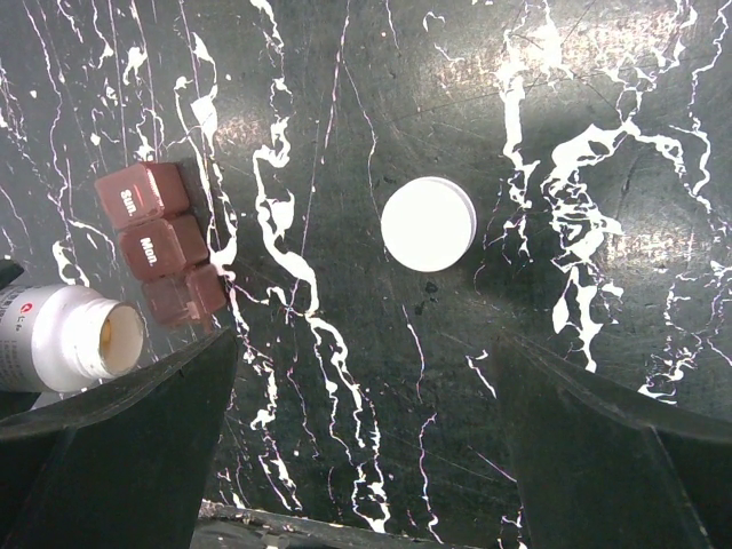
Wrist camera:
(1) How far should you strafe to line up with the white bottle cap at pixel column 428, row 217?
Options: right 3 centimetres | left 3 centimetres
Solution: right 3 centimetres
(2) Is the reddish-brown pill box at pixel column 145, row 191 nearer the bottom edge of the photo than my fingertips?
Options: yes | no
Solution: no
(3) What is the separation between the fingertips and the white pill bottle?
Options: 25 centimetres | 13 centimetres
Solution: 13 centimetres
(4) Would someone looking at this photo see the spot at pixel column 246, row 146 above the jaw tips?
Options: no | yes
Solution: yes
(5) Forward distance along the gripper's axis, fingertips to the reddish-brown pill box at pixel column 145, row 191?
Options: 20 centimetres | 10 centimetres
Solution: 10 centimetres
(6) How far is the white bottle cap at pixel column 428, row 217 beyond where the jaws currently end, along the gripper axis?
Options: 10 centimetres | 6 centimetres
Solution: 6 centimetres
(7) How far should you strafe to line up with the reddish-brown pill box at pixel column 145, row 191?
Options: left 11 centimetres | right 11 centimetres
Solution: left 11 centimetres
